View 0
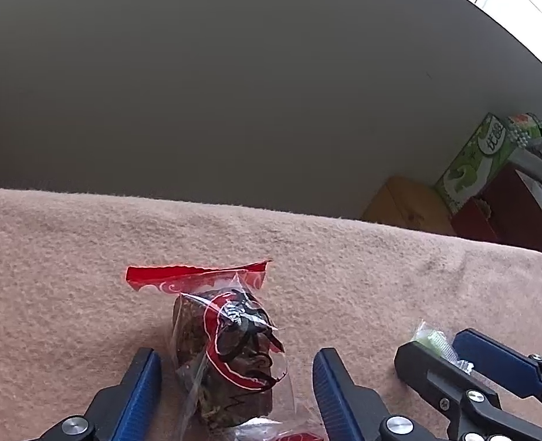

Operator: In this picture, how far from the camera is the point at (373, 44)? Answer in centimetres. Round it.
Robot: Depth: 56cm.
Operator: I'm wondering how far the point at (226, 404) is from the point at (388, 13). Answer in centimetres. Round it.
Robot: It's about 63cm.
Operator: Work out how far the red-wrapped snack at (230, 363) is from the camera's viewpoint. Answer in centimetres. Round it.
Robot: It's roughly 10cm from the lens.
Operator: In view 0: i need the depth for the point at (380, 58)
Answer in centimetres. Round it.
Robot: 58cm.
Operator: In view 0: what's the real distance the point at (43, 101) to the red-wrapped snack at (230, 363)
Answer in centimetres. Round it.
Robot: The distance is about 62cm.
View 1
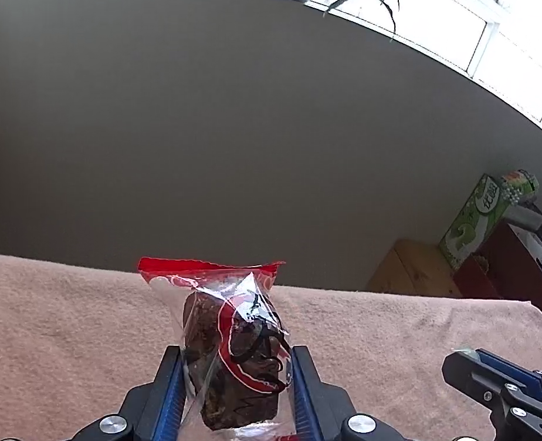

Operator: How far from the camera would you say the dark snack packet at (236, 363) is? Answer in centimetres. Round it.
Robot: Approximately 10cm.
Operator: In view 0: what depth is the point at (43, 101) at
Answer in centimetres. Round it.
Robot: Roughly 52cm.
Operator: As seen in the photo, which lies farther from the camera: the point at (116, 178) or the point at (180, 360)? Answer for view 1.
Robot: The point at (116, 178) is more distant.
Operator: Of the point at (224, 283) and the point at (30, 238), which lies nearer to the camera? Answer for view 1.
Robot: It looks like the point at (224, 283) is nearer.
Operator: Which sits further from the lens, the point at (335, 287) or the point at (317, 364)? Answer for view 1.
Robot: Probably the point at (335, 287).
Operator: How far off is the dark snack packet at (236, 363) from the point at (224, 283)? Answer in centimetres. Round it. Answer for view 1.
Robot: They're about 3cm apart.
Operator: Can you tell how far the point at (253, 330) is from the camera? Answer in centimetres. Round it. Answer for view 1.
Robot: Depth: 11cm.
